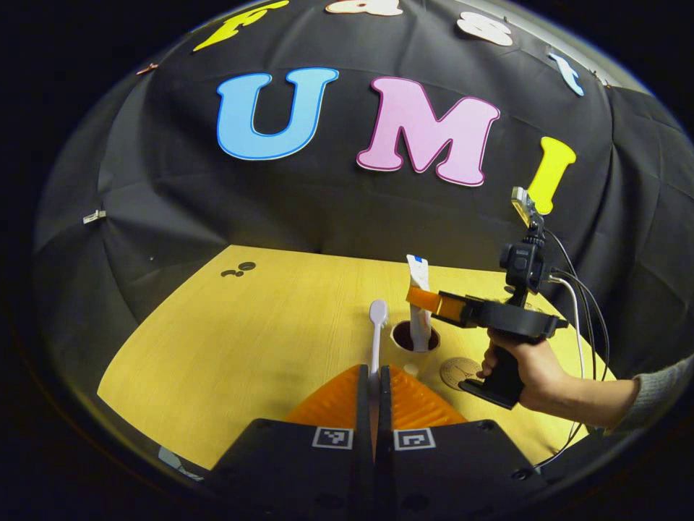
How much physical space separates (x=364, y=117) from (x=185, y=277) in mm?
795

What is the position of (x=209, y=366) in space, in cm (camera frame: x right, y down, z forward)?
(-24.3, 19.8, 30.5)

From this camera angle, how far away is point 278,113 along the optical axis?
17.56 inches

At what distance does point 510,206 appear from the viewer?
1.786 ft

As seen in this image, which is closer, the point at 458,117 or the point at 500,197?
the point at 458,117

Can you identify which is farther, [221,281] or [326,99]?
[221,281]

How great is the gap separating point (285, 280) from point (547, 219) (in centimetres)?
83.7

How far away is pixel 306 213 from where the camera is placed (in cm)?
62.5

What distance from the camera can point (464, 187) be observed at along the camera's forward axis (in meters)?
0.533

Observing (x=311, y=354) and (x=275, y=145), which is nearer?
(x=311, y=354)

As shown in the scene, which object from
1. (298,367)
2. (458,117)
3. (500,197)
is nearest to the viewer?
(298,367)

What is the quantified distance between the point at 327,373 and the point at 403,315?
0.763 ft

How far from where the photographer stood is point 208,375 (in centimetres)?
28.8

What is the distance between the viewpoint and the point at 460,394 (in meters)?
0.287

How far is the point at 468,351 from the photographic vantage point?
1.246ft

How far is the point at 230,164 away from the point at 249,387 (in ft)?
1.936

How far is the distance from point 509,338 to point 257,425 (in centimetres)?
22.9

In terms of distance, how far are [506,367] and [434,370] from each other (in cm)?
18.7

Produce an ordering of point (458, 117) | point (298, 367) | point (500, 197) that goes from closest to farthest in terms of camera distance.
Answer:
point (298, 367) → point (458, 117) → point (500, 197)

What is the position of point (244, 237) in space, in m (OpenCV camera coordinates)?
(-0.326, -0.082, 0.682)

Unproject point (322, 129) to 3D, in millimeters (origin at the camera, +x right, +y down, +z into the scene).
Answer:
(-71, -358, 478)

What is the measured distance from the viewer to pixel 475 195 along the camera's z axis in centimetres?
54.3

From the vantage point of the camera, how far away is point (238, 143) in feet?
1.596
